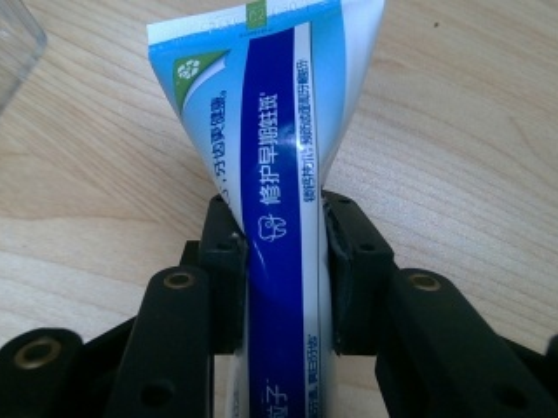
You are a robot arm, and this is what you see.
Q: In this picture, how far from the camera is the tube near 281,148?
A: around 77 millimeters
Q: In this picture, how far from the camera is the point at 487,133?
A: around 147 millimeters
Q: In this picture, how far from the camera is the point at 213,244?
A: around 77 millimeters
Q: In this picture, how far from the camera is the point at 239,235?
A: around 81 millimeters
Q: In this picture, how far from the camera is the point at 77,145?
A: around 133 millimeters
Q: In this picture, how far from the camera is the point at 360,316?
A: around 78 millimeters
